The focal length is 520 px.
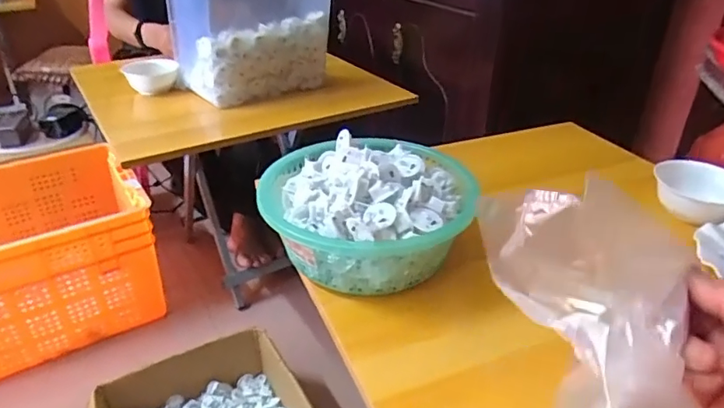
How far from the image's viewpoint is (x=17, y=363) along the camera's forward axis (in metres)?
1.07

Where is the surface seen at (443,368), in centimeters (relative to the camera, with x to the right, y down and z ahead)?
(7.5, 15.2, 48.0)

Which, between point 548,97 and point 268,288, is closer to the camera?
point 268,288

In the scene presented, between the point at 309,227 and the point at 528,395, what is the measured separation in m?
0.26

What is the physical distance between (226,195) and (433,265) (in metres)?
1.06

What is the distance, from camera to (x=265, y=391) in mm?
991

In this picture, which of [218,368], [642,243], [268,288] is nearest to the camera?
[642,243]

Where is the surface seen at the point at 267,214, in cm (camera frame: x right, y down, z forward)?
(-9.7, 1.1, 53.5)

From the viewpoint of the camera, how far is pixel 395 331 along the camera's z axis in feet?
1.70

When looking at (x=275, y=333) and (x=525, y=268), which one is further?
(x=275, y=333)

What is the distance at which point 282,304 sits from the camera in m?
1.32

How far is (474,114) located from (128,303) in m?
0.97

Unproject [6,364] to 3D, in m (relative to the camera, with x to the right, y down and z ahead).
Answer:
(-0.719, 0.325, 1.054)

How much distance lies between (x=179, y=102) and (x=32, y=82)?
100.5 cm

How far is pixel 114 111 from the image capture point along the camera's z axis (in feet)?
3.64

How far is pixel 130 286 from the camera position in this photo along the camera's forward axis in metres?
1.16

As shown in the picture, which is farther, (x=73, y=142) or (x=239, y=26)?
(x=73, y=142)

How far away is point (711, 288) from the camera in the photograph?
301mm

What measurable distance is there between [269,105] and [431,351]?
72.2 centimetres

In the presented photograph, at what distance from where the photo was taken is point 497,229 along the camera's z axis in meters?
0.33

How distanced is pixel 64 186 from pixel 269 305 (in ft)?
2.04

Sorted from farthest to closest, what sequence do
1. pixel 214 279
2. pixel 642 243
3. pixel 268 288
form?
1. pixel 214 279
2. pixel 268 288
3. pixel 642 243

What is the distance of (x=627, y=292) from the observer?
0.30 m
